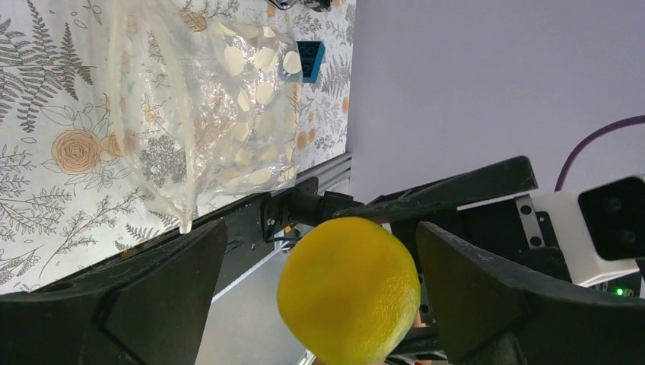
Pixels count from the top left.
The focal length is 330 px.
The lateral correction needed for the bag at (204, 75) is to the left.
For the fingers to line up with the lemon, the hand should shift 0.013 m to the right.
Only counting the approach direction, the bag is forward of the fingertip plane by 0.192 m.
